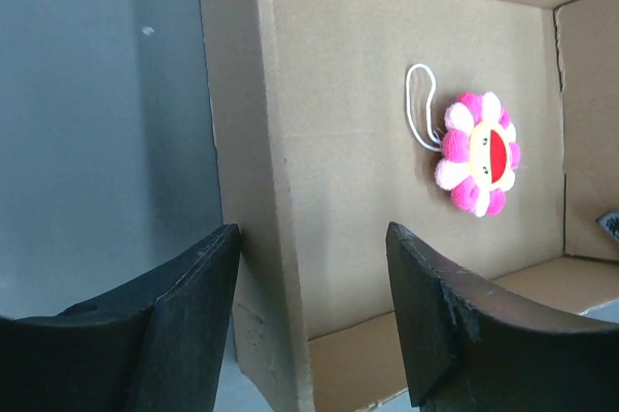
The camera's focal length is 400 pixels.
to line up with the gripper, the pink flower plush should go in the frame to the left.
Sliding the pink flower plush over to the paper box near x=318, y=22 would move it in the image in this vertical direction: up.
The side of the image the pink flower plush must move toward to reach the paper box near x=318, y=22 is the left.
